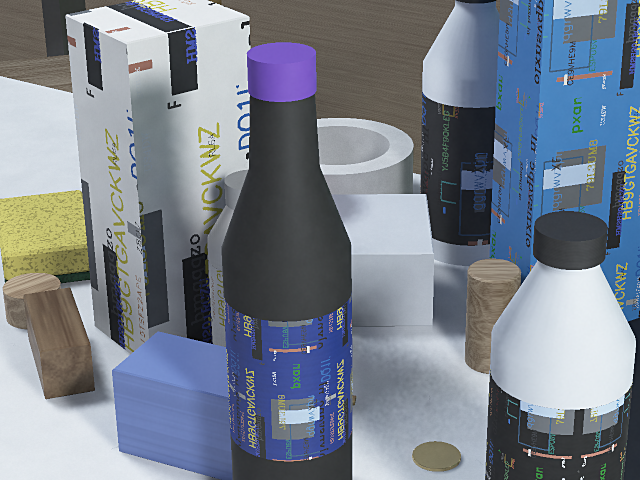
Need the farther of the box seen at [389, 258] and the bottle seen at [561, 363] from the camera. Answer in a sentence.
The box lies farther out.
What's the distance from my viewpoint to point [301, 21], in cm? Tell me briefly.
Estimated at 406.9 centimetres.
Order the block seen at [59, 343] and the sponge seen at [44, 236] by distance to the camera: which is closest? Tell me briefly.
The block, I think.
I'm wondering how far the block seen at [59, 343] is from point [13, 360]. Measure in cm. Answer in a sentence.
They're about 6.0 centimetres apart.
Guess how far point [350, 184] is from the lens. Measure in cm. Answer in a sentence.
The camera is 96.2 centimetres from point [350, 184].
